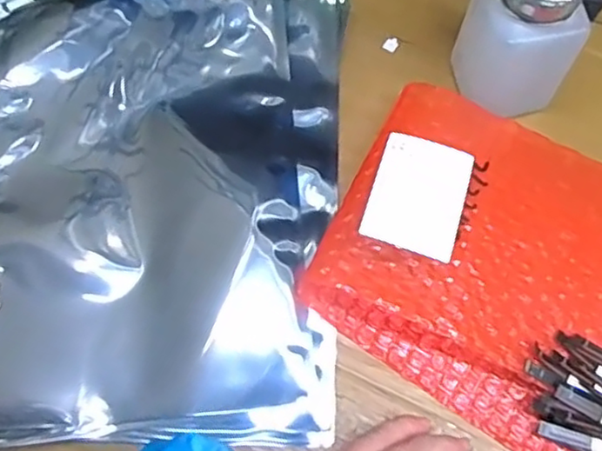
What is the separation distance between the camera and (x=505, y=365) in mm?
327

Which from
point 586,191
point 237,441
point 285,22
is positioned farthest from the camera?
point 285,22

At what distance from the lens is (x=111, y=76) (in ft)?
1.37

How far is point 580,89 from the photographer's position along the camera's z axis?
40.0 centimetres

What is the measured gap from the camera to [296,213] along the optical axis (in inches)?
14.78

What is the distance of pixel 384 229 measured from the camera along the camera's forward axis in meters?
0.34

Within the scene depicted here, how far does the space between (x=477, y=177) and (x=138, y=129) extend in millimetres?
211

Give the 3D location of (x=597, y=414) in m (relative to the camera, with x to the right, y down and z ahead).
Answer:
(0.154, 0.098, 0.329)

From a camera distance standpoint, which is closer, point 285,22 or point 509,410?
point 509,410

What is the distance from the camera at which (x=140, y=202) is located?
38.8 centimetres

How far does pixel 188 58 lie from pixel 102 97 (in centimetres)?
6.1

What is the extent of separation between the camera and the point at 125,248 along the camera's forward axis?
0.38 m

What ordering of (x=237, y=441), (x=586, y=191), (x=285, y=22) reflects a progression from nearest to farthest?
(x=237, y=441), (x=586, y=191), (x=285, y=22)

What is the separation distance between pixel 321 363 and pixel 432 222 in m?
0.10

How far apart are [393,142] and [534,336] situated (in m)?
0.13

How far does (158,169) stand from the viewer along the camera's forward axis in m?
0.39

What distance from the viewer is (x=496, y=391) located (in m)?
0.34

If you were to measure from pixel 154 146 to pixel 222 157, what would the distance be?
4.5cm

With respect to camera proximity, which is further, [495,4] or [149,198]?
[149,198]

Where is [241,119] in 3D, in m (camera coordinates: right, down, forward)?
(-0.038, -0.068, 0.402)

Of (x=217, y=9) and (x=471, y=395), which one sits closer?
(x=471, y=395)

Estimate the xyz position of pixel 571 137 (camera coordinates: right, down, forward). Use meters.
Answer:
(0.168, -0.055, 0.390)

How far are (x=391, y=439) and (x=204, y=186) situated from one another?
0.18m
